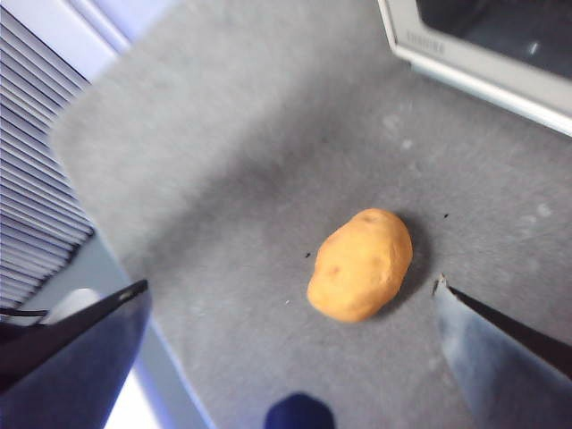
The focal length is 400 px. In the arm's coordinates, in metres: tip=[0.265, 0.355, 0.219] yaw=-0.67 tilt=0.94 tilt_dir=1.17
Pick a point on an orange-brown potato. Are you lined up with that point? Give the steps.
Orange-brown potato: pixel (361, 263)
Spot straight below the gripper: (382, 378)
Offset right in the image: about 0.000 m
Offset up in the image: about 0.068 m
Image right, in the arm's axes = (cos(yaw), sin(yaw)) = (cos(-0.67), sin(-0.67)) = (0.784, -0.621)
Image up, in the arm's axes = (-sin(yaw), cos(yaw)) = (0.621, 0.784)
Move = offset right * image right + offset up * image up = 0.000 * (0.784, -0.621) + 0.068 * (0.621, 0.784) = (0.042, 0.053) m
New position = tip + move = (0.265, 0.355) + (0.042, 0.053) = (0.307, 0.408) m
Distance to move = sqrt(0.042^2 + 0.053^2) = 0.068 m
Lined up (within 0.02 m)? 0.068 >= 0.02, so no
